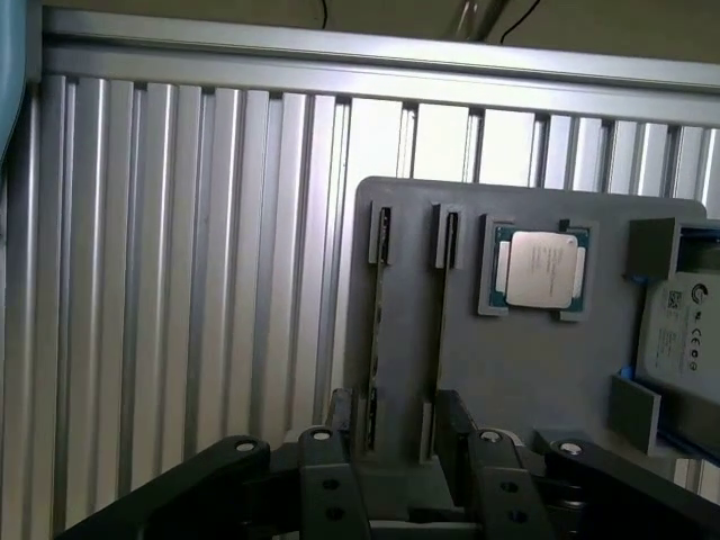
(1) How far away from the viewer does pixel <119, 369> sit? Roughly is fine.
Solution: It's about 11in away.
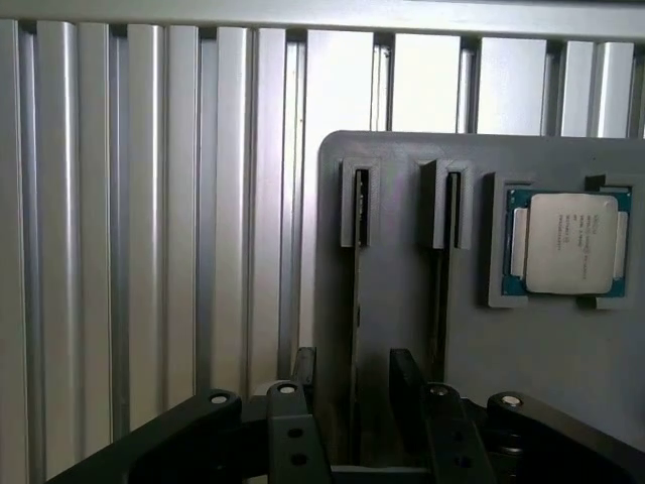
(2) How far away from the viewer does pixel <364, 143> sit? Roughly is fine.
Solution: It's about 7in away.
